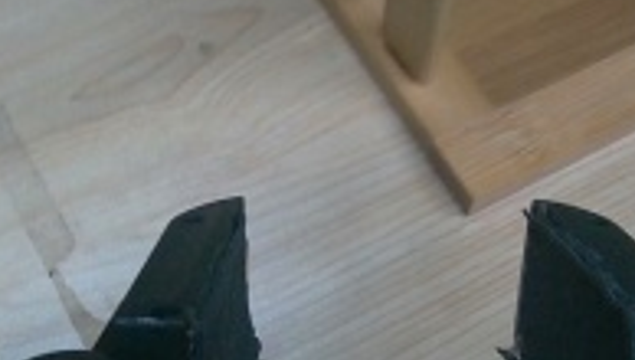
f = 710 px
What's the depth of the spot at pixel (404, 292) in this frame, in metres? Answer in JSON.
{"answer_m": 0.176}

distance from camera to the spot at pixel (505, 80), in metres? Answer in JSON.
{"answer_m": 0.201}

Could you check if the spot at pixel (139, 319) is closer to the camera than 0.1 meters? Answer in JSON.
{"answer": true}

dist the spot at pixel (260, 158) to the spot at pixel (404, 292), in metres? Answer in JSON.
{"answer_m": 0.054}

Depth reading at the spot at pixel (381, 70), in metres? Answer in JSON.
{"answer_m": 0.201}

